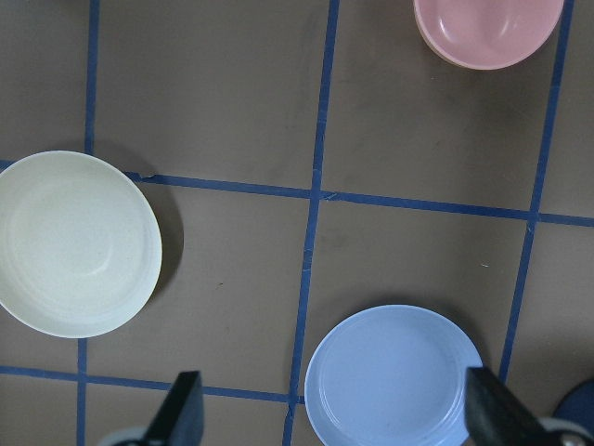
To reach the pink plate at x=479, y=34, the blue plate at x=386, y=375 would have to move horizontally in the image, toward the right.
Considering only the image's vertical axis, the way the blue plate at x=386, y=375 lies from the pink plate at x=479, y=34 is down.
